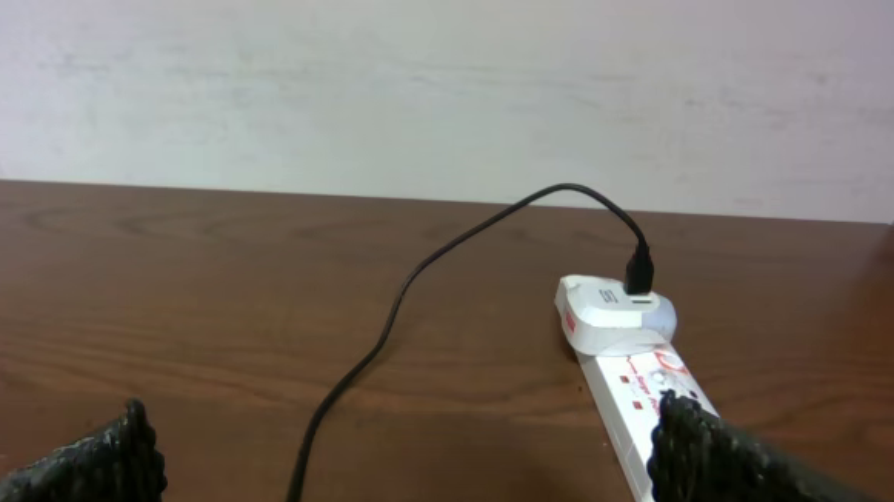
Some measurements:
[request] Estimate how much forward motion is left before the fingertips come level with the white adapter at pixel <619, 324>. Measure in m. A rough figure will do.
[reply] 0.21 m.
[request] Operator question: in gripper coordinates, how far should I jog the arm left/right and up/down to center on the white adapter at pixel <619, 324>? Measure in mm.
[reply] 141 mm right / 90 mm down.
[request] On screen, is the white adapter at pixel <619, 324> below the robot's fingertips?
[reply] No.
